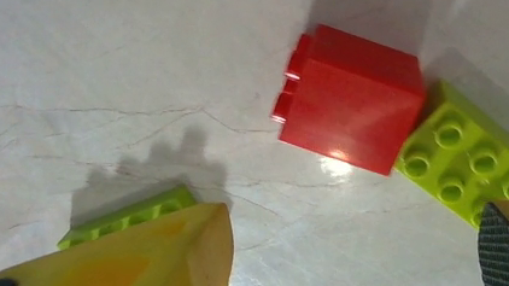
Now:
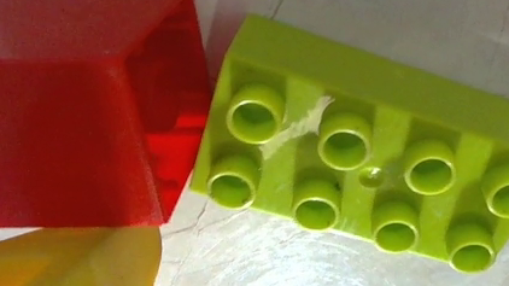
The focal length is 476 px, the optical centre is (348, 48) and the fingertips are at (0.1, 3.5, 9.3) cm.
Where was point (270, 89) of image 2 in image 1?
[459, 124]
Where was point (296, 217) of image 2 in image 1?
[439, 192]
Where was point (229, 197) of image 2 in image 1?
[411, 171]
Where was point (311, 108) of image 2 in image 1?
[473, 139]
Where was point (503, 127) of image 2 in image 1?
out of view
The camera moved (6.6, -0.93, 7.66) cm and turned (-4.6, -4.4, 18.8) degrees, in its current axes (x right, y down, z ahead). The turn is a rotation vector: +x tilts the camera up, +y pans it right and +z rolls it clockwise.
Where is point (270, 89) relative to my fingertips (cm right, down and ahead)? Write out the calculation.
Match in image 1: (459, 124)
Lens distortion: small
Without the rotation = (459, 124) rotated by (4.6, 4.4, -18.8) degrees = (510, 41)
Shift in x = 510 - 270 = 240 px
Pixels from centre = 510 - 348 = 162 px
Depth = (focal length · move right - pixels from centre · move ahead) / shift = (476 · 6.6 - 162 · 7.66) / 240 = (3141.6 - 1240.92) / 240 = 1900.68 / 240 = 7.9 cm
Right of the camera = (x - centre x) · depth / focal length = (270 - 348) · 7.9 / 476 = -1.3 cm
Down from the camera = (y - centre y) · depth / focal length = (89 - 48) · 7.9 / 476 = 0.7 cm
Offset = (right, down, depth) - fingertips = (-1.3, 0.7, 7.9) - (0.1, 3.5, 9.3) = (-1.4, -2.8, -1.4) cm
If I closed now, would that point be between the fingertips? no
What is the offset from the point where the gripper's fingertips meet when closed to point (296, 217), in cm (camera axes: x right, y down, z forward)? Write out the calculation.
Match in image 1: (439, 192)
Lens distortion: small
Without the rotation = (439, 192) rotated by (4.6, 4.4, -18.8) degrees = (511, 112)
Shift in x = 511 - 296 = 215 px
Pixels from centre = 511 - 348 = 163 px
Depth = (focal length · move right - pixels from centre · move ahead) / shift = (476 · 6.6 - 163 · 7.66) / 215 = (3141.6 - 1248.58) / 215 = 1893.02 / 215 = 8.8 cm
Right of the camera = (x - centre x) · depth / focal length = (296 - 348) · 8.8 / 476 = -1.0 cm
Down from the camera = (y - centre y) · depth / focal length = (217 - 48) · 8.8 / 476 = 3.1 cm
Offset = (right, down, depth) - fingertips = (-1.0, 3.1, 8.8) - (0.1, 3.5, 9.3) = (-1.1, -0.4, -0.5) cm
If I closed now, would that point be between the fingertips? yes
